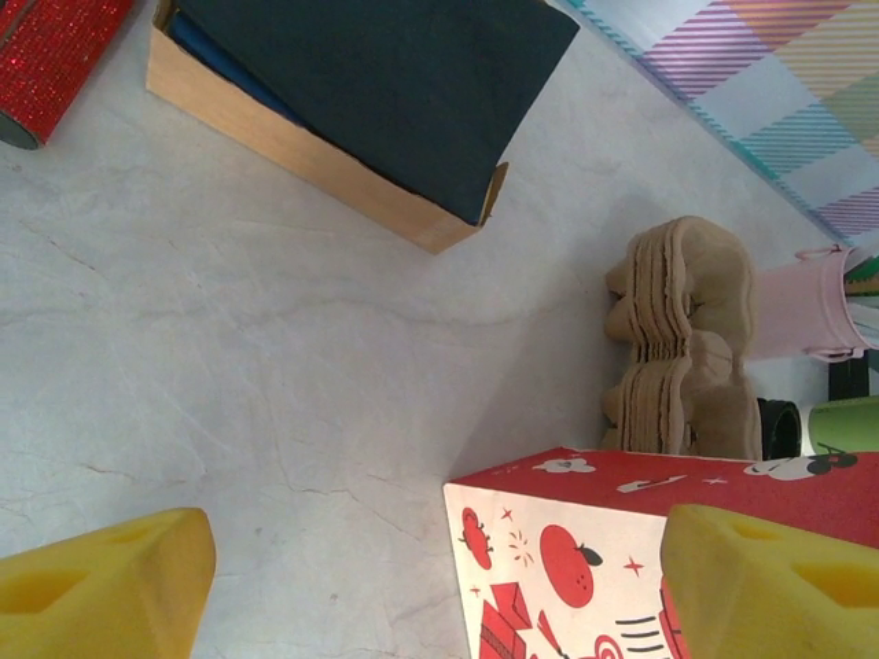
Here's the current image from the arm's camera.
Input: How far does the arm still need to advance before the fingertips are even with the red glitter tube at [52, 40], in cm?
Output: 22.1 cm
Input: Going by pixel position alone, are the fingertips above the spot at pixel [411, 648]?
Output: yes
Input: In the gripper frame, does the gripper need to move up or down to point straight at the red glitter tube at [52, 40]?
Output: up
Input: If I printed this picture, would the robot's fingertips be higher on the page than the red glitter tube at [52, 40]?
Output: no
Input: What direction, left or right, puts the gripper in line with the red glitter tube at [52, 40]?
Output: left
